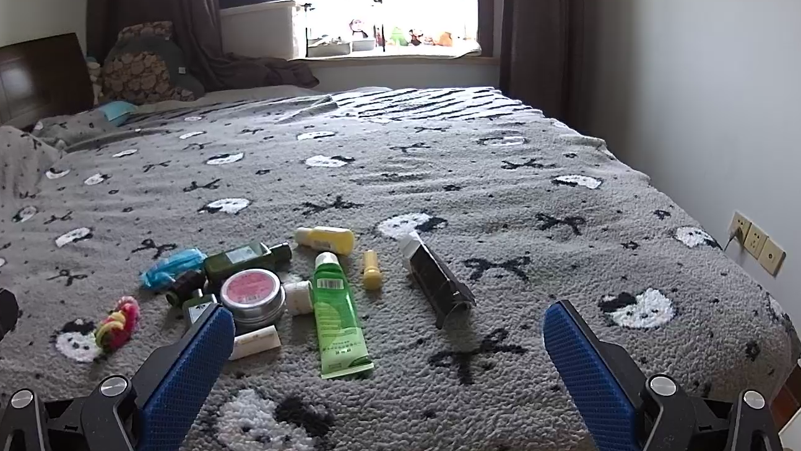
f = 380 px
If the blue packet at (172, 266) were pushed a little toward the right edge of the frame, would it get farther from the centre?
no
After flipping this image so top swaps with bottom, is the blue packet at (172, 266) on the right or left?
left
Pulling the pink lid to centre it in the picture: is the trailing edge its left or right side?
left
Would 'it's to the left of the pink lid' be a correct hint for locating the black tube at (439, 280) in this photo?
no
